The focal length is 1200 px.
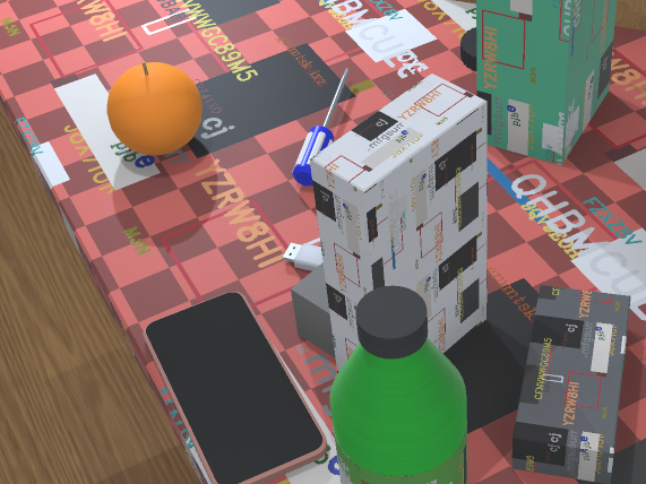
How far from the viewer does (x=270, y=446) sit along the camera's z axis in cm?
67.9

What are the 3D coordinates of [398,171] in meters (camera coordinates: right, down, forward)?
(0.038, -0.035, 0.596)

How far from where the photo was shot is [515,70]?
802 mm

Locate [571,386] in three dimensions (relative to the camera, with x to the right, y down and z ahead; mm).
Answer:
(137, 79, 663)

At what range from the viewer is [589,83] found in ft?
2.751

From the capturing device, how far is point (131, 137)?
85.3 cm

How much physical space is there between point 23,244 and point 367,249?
1.359 meters

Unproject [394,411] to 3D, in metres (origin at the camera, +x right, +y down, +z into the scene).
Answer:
(0.031, 0.072, 0.517)

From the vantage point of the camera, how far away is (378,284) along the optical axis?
2.073ft

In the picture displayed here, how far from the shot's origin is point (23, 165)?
202.0 centimetres

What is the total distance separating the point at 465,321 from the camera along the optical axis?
2.374 ft

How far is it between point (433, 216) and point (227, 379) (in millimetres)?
168

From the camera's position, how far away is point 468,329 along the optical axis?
732 mm

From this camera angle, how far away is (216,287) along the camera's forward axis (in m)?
0.784
